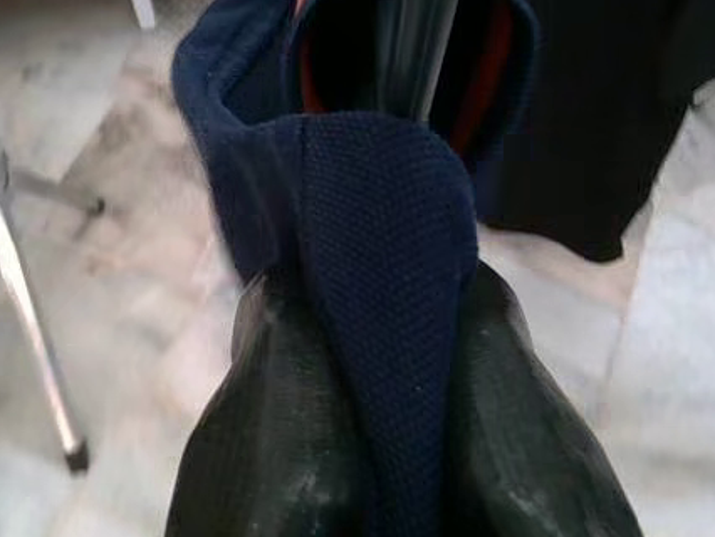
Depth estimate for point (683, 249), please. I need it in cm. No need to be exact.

about 97 centimeters

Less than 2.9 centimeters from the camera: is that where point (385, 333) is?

no

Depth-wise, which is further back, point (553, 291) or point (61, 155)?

point (61, 155)

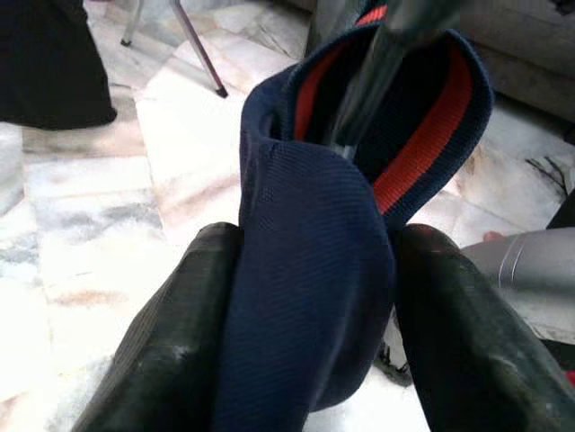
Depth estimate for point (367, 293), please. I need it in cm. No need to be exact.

about 7 centimeters

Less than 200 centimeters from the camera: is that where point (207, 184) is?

yes

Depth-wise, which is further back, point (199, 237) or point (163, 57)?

point (163, 57)

